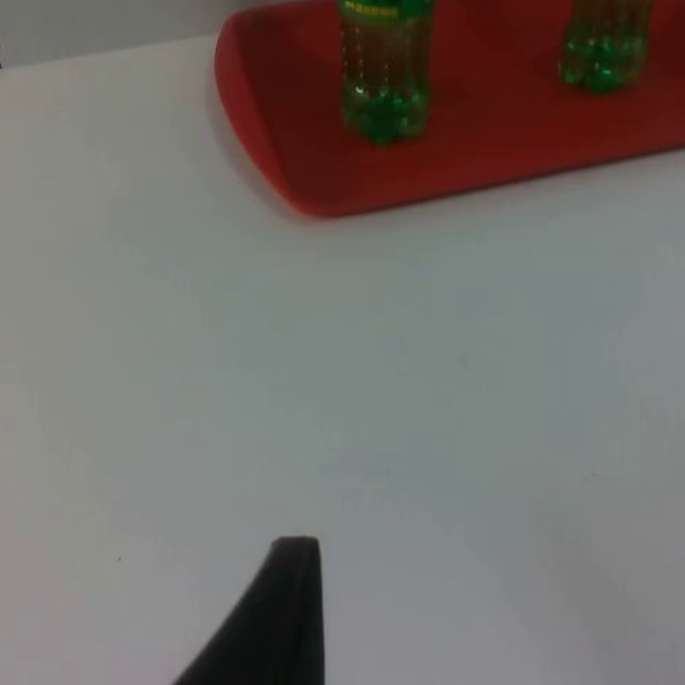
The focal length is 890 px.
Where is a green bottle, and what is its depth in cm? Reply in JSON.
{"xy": [385, 22], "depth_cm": 55.2}
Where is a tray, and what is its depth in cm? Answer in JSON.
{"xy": [507, 123], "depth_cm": 63.5}
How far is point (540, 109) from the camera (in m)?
0.65
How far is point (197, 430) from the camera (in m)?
0.48
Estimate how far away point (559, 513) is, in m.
0.44
